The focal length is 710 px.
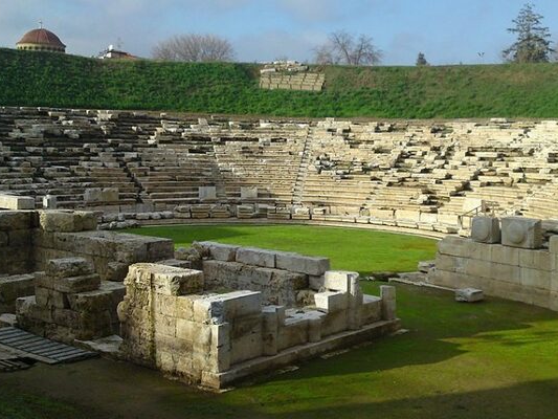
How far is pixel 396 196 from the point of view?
2851 centimetres

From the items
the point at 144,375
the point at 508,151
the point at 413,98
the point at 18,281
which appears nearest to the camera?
the point at 144,375

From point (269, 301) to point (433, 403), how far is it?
173 inches

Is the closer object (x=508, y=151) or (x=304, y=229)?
(x=304, y=229)

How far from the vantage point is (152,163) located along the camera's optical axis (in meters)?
30.4

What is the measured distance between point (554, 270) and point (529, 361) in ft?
13.2

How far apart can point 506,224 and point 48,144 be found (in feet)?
69.0

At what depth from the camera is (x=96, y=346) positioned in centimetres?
1096

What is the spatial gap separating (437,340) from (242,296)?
371cm

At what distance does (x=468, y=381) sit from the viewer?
952cm

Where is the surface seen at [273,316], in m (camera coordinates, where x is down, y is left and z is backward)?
(1.52, 0.07, -10.09)

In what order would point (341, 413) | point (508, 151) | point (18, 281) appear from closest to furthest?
point (341, 413) → point (18, 281) → point (508, 151)

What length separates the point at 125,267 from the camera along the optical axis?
12.7 meters

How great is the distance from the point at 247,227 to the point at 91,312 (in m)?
14.3

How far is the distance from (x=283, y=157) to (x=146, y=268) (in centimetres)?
2266

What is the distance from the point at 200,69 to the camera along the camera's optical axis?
45.3m

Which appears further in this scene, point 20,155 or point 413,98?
point 413,98

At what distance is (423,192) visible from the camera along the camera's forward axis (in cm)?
2809

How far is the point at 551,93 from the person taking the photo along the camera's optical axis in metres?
39.8

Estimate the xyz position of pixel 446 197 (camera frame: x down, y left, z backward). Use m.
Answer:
(-0.47, -6.50, -27.46)

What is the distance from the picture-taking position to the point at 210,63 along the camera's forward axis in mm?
46371

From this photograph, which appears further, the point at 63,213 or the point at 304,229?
the point at 304,229

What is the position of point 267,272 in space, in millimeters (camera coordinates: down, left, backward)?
(1119, 203, -12561)
